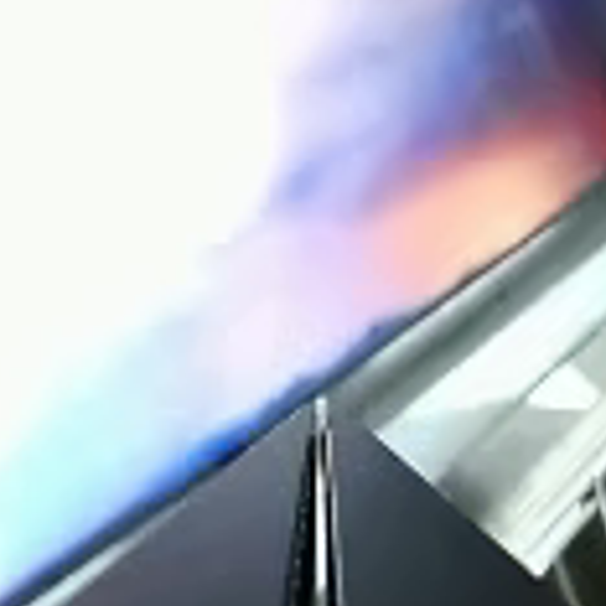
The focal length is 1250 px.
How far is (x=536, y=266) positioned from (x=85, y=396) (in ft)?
1.038

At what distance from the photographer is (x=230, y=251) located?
523 mm

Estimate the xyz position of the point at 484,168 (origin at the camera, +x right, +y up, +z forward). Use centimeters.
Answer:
(9.7, 7.2, 66.4)

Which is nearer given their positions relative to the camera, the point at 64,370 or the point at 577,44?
the point at 64,370

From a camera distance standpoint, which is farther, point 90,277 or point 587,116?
point 587,116

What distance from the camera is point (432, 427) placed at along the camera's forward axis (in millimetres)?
611

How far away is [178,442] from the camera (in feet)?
1.620

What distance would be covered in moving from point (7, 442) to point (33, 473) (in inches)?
0.61

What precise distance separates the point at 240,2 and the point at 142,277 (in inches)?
5.42

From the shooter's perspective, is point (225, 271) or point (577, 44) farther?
point (577, 44)

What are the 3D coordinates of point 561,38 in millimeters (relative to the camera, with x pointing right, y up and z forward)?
(154, 157, 734)

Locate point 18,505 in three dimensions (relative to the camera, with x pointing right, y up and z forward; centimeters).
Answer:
(-9.9, -7.1, 43.8)

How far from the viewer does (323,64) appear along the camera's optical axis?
577mm

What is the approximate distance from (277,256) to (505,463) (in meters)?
0.190

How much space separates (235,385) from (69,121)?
12.9 cm

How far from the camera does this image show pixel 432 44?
25.24 inches

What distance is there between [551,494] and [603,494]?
3.7 cm

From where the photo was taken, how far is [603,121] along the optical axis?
0.761 metres

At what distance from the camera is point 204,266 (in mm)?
512

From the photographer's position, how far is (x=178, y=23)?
1.688 ft

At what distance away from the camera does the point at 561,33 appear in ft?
2.408
